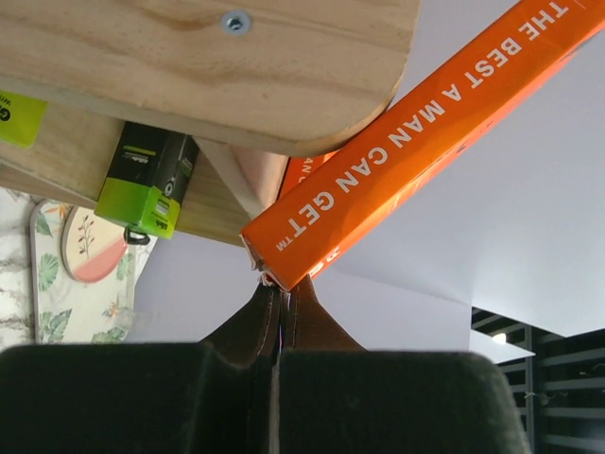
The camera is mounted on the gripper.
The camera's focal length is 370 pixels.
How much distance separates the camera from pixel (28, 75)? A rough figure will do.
Its depth is about 0.12 m.
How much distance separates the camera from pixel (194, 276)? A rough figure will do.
Its depth is about 1.08 m.
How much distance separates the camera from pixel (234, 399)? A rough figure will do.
Its depth is about 0.05 m.
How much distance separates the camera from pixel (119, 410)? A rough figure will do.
Its depth is about 0.03 m.
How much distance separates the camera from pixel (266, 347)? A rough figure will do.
Its depth is about 0.08 m.
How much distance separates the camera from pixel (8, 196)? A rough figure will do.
Its depth is about 0.54 m.
